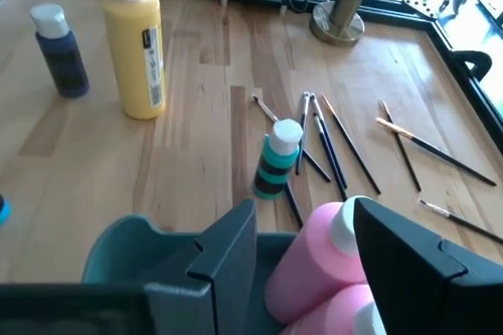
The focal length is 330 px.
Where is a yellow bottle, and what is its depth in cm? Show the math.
Position in the image: (129, 2)
Opposite edges: (109, 47), (161, 43)
Apparent size = sqrt((161 - 109)^2 + (47 - 43)^2) = 52 px
Physical size: about 4.8 cm
Depth = focal length * physical size / apparent size = 330 * 4.8 / 52 = 30.5 cm
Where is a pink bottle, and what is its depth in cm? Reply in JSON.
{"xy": [319, 268], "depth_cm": 17.9}
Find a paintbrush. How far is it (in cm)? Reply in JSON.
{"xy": [395, 128], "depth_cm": 46.0}
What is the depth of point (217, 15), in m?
0.539
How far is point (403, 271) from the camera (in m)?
0.073
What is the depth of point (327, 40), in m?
0.557
